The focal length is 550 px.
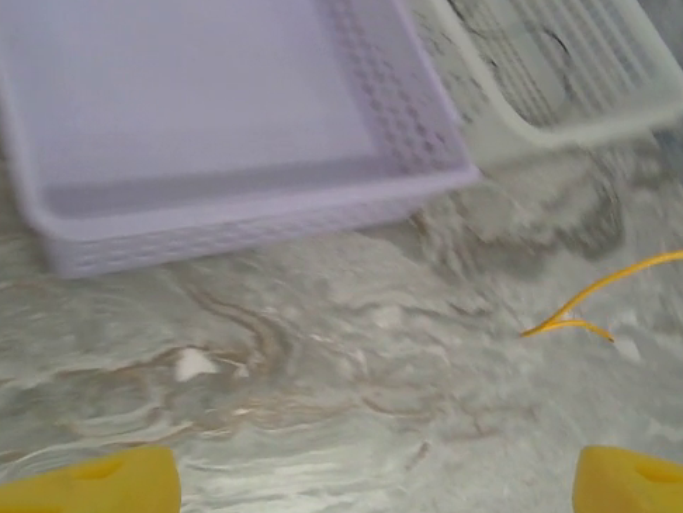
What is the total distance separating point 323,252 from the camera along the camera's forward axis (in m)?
0.38

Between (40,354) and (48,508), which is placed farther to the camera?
(40,354)

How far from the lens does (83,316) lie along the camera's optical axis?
0.30m

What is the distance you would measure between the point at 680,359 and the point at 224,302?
417 millimetres

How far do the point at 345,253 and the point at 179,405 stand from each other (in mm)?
148

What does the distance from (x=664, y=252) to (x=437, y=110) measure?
33.1cm

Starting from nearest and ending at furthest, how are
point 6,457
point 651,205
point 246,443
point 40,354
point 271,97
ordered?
1. point 6,457
2. point 40,354
3. point 246,443
4. point 271,97
5. point 651,205

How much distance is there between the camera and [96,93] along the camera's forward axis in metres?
0.35

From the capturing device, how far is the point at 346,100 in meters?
0.44

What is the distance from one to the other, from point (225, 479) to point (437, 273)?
0.681ft

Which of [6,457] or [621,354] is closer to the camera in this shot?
[6,457]

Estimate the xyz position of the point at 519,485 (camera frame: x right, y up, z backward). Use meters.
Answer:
(0.120, -0.155, -0.362)

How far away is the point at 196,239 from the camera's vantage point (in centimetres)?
30.0

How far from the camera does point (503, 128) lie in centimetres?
35.5

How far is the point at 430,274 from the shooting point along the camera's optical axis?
0.41m

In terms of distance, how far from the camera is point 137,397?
0.29 meters

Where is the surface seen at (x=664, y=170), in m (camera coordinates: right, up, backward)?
(0.368, 0.098, -0.610)

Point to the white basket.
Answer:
(613,113)

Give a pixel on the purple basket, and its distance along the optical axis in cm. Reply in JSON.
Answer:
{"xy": [264, 214], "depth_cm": 27.2}

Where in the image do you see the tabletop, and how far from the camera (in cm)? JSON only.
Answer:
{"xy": [333, 398], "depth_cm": 33.5}
